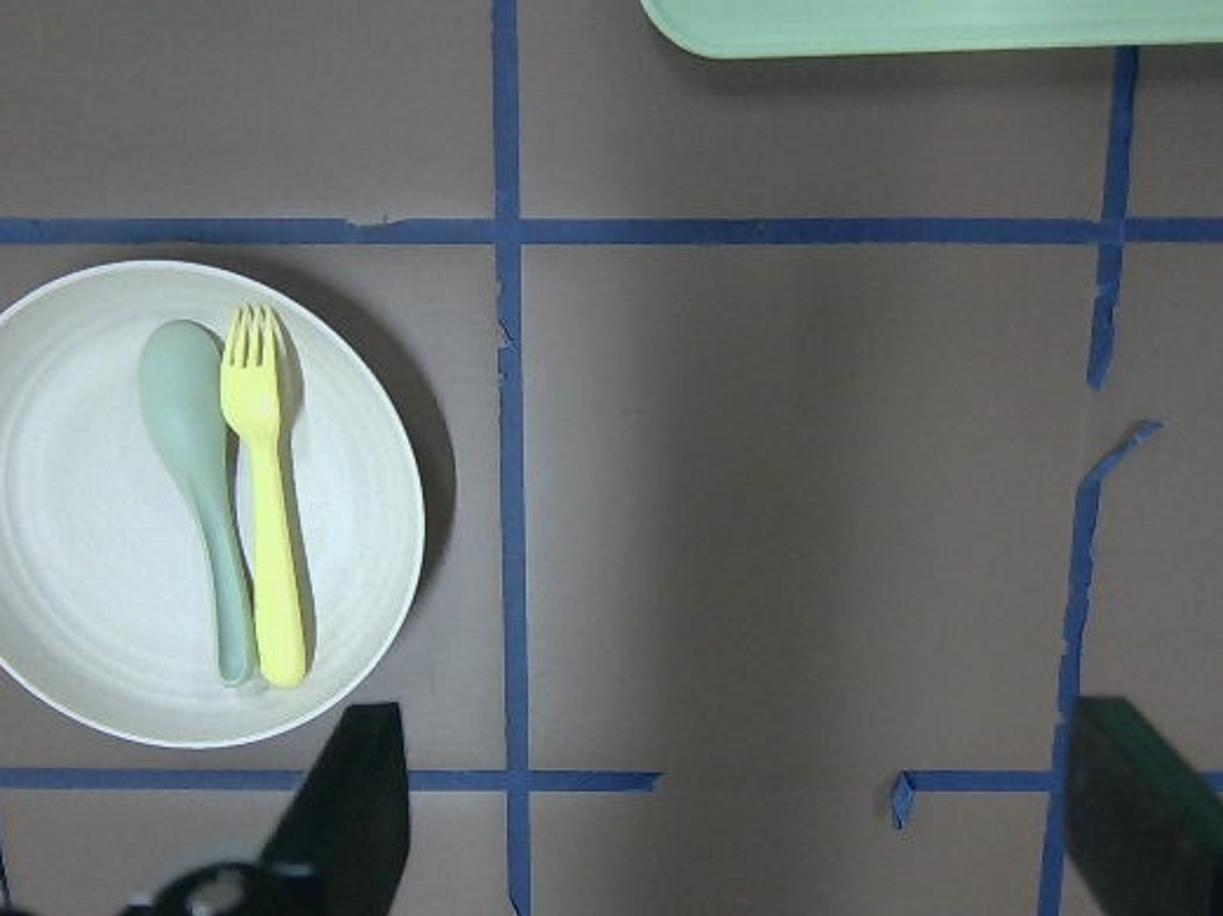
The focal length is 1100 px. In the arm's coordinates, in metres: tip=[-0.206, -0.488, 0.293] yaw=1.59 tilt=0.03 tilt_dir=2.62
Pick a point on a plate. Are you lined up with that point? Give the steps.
Plate: at (62, 527)
Where the gripper would land: (687, 424)
Error right in the image ≈ -0.261 m
Error up in the image ≈ -0.039 m
Image right, in the arm's axes = (cos(yaw), sin(yaw)) = (cos(1.59), sin(1.59)) = (-0.019, 1.000)
Image up, in the arm's axes = (-sin(yaw), cos(yaw)) = (-1.000, -0.019)
Move = error right × image right + error up × image up = -0.261 × (-0.019, 1.000) + (-0.039) × (-1.000, -0.019) = (0.044, -0.260) m
Goal = tip + move = (-0.206, -0.488) + (0.044, -0.260) = (-0.162, -0.748) m
Length of the move = √(0.044² + (-0.260)²) = 0.264 m
Lined up (within 0.02 m)? 0.264 ≥ 0.02, so no
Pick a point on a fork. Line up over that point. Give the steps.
Fork: at (254, 344)
Where the gripper would land: (687, 424)
Error right in the image ≈ -0.167 m
Error up in the image ≈ 0.037 m
Image right, in the arm's axes = (cos(yaw), sin(yaw)) = (cos(1.59), sin(1.59)) = (-0.019, 1.000)
Image up, in the arm's axes = (-sin(yaw), cos(yaw)) = (-1.000, -0.019)
Move = error right × image right + error up × image up = -0.167 × (-0.019, 1.000) + 0.037 × (-1.000, -0.019) = (-0.034, -0.168) m
Goal = tip + move = (-0.206, -0.488) + (-0.034, -0.168) = (-0.240, -0.656) m
Length of the move = √((-0.034)² + (-0.168)²) = 0.171 m
Already lined up (within 0.02 m)? 0.171 ≥ 0.02, so no
